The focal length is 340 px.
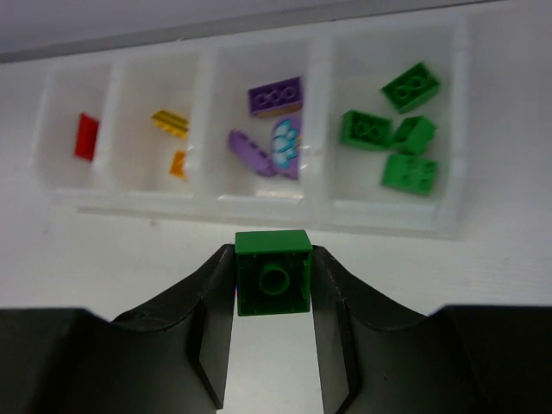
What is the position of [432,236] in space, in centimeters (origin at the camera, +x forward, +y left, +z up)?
(32.6, -15.4, -3.0)

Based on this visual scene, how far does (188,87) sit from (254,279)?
37.2cm

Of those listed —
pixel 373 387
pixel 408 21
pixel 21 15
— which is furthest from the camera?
pixel 21 15

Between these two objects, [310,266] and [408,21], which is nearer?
[310,266]

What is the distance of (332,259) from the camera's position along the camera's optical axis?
0.123m

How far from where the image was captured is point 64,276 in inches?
18.70

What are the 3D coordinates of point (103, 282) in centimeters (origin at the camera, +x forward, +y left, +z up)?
(45.0, 22.5, -10.2)

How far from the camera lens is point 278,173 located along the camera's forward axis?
1.258ft

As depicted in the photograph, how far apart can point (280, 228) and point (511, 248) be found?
220mm

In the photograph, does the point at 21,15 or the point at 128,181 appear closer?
the point at 128,181

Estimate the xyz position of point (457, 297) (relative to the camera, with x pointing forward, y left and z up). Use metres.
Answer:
(0.310, -0.170, -0.085)

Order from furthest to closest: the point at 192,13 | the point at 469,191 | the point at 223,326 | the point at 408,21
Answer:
the point at 192,13, the point at 469,191, the point at 408,21, the point at 223,326

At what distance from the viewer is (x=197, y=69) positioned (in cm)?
35.8

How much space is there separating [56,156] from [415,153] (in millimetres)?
432

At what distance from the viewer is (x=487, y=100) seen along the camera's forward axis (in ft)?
1.083

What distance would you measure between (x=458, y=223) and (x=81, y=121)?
476mm

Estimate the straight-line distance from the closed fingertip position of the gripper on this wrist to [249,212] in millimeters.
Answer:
214

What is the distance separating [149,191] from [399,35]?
0.328 meters

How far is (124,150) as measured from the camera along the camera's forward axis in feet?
1.283

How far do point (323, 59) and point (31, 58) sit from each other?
1.830 ft

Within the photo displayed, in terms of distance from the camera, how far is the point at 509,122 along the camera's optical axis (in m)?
0.321

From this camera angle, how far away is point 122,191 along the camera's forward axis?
400mm

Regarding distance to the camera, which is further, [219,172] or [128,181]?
[128,181]

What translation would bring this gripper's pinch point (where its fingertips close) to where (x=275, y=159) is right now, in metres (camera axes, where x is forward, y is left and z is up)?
(0.208, -0.003, 0.069)

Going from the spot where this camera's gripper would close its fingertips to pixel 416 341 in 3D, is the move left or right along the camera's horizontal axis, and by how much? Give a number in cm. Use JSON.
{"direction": "right", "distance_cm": 1.8}

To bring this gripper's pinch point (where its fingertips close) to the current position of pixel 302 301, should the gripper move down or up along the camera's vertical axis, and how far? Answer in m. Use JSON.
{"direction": "down", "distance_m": 0.019}

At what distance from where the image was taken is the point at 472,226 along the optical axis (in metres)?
0.316
